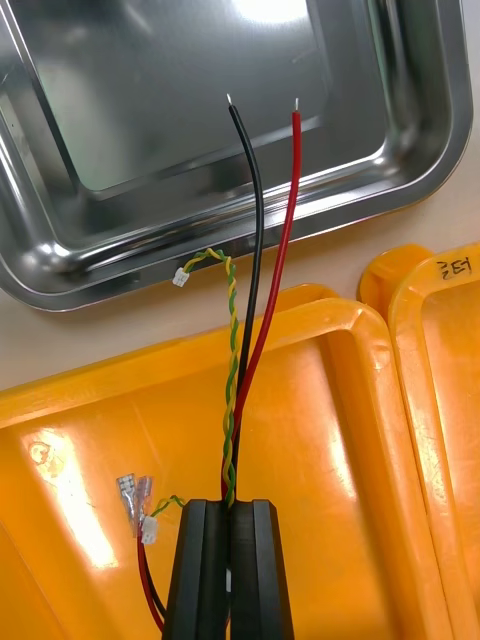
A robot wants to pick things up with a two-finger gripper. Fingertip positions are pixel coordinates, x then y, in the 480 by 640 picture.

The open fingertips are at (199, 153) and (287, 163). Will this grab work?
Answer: No

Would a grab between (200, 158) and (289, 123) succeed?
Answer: No

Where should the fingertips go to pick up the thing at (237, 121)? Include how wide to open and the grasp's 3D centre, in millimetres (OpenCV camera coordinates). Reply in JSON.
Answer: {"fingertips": [[227, 152], [265, 145]], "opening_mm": 20, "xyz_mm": [8, -89, 206]}

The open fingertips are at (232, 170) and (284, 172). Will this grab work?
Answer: No

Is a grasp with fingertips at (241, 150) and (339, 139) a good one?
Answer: No

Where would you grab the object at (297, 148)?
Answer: [[266, 144], [315, 145]]

